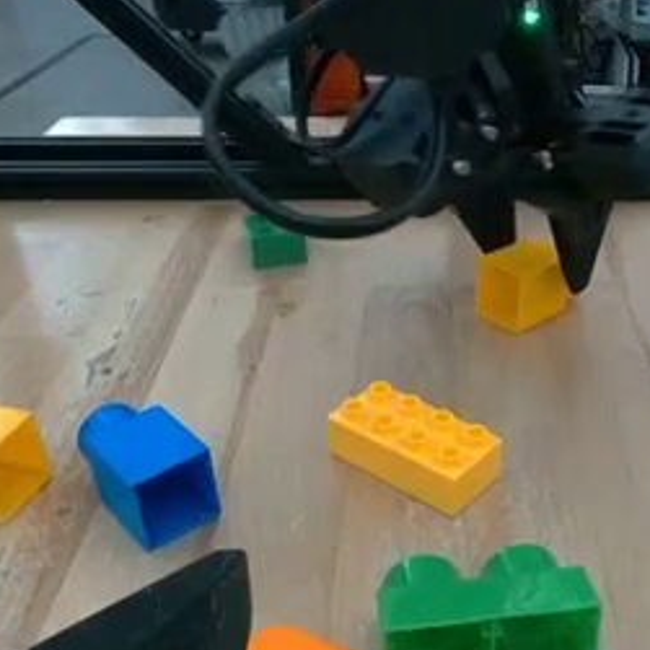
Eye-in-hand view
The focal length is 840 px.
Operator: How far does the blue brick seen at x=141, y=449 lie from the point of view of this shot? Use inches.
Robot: 11.6
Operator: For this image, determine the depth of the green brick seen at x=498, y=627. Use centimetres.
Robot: 23.9
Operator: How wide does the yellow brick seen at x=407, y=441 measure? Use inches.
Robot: 1.4
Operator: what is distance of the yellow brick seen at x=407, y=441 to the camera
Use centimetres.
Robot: 31.7
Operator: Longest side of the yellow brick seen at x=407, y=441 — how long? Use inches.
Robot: 2.6
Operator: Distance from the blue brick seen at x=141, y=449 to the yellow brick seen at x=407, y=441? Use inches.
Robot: 3.8
